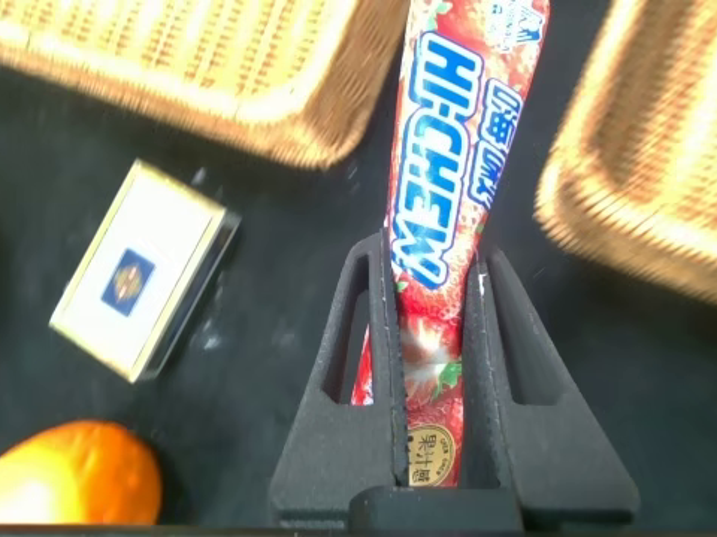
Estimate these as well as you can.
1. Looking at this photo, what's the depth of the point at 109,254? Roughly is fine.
0.26 meters
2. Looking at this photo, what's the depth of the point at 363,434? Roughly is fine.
0.08 meters
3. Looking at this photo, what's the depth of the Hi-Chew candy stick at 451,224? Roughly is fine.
0.11 meters
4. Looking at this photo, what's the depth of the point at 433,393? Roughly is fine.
0.12 meters
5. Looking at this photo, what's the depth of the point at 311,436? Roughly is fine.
0.09 meters
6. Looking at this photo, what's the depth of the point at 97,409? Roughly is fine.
0.27 meters
